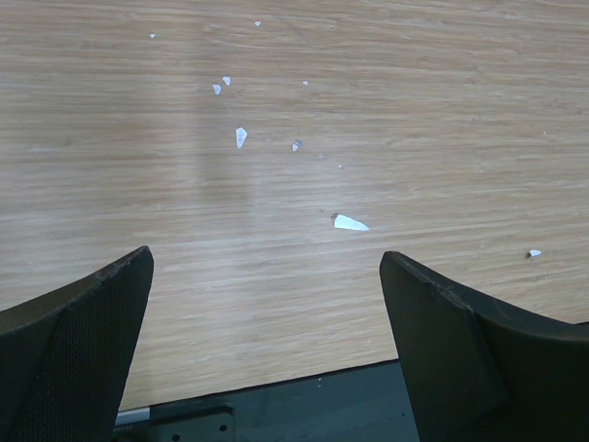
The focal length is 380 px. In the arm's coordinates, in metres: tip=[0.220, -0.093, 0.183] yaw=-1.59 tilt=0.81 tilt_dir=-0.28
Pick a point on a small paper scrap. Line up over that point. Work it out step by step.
Small paper scrap: pixel (241, 134)
Going straight down, the gripper lands at: (216, 211)
Offset right in the picture ≈ 0.021 m
Offset up in the picture ≈ 0.061 m
Picture right, in the arm's axes = (cos(yaw), sin(yaw)) = (cos(-1.59), sin(-1.59)) = (-0.019, -1.000)
Picture up, in the arm's axes = (-sin(yaw), cos(yaw)) = (1.000, -0.019)
Move = offset right · picture right + offset up · picture up = 0.021 · (-0.019, -1.000) + 0.061 · (1.000, -0.019) = (0.061, -0.022) m
New position = tip + move = (0.220, -0.093) + (0.061, -0.022) = (0.281, -0.115) m
Distance to move = √(0.061² + (-0.022)²) = 0.065 m
Lined up to begin with (within 0.02 m)? 0.065 ≥ 0.02, so no
